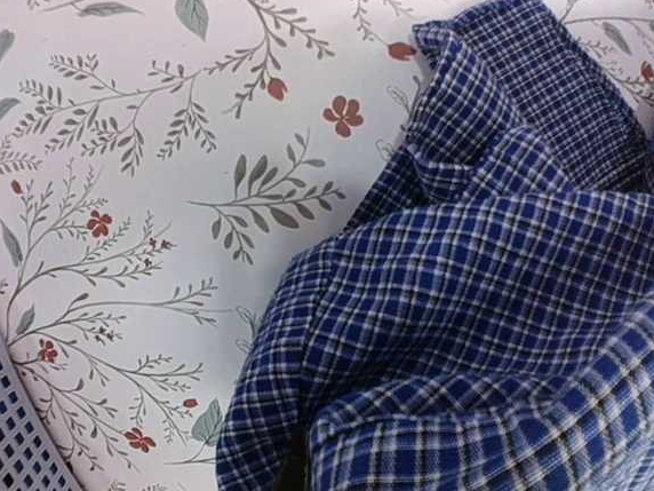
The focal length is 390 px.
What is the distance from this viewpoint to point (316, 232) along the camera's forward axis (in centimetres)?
16.8

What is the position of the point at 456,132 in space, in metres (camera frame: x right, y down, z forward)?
(0.052, -0.045, 0.147)

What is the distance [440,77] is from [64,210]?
0.189m

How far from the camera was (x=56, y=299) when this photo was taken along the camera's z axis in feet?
0.581

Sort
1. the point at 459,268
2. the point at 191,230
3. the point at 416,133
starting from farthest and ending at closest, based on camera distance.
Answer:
the point at 191,230
the point at 416,133
the point at 459,268

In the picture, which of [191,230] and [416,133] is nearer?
[416,133]

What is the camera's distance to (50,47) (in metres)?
0.154

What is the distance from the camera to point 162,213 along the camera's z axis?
168 millimetres

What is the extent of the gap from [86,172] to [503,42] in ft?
0.678

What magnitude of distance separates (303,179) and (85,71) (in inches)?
4.98

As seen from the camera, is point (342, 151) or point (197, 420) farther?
point (197, 420)

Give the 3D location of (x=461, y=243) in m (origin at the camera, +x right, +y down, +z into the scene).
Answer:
(0.040, -0.001, 0.111)

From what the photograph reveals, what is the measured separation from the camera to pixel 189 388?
0.600 ft

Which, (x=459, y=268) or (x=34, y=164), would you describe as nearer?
(x=459, y=268)

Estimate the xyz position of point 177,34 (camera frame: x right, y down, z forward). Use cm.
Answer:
(-6.9, -9.8, 15.4)

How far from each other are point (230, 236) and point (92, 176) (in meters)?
0.078

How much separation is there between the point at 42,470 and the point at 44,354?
2.86 inches

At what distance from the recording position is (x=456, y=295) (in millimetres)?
112

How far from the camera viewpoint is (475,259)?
110 mm

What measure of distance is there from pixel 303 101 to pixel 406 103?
0.044 metres

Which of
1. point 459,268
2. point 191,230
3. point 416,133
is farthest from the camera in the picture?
point 191,230

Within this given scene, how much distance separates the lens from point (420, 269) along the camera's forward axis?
114 mm

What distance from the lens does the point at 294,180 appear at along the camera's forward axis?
0.540 feet
